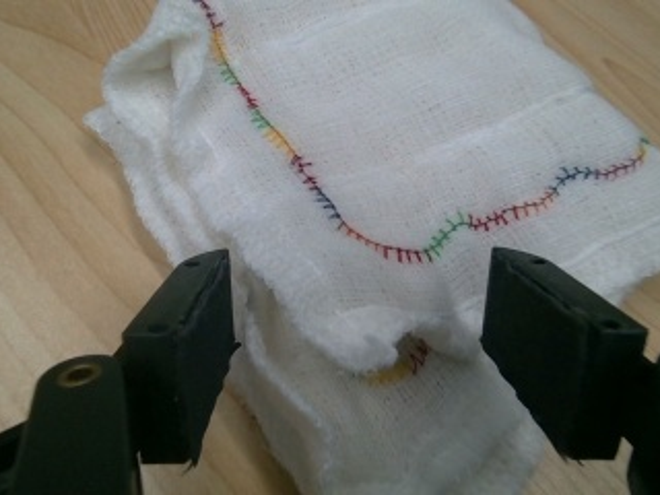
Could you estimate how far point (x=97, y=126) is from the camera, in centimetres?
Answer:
Around 12.8 cm.
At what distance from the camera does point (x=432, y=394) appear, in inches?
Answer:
That's 3.7 in.
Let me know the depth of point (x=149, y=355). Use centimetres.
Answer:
Estimated at 6.2 cm.
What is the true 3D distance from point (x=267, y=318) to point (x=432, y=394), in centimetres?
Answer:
3.8 cm or so.
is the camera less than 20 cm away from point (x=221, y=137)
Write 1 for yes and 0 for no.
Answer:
1
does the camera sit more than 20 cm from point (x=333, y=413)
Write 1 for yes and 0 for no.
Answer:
0
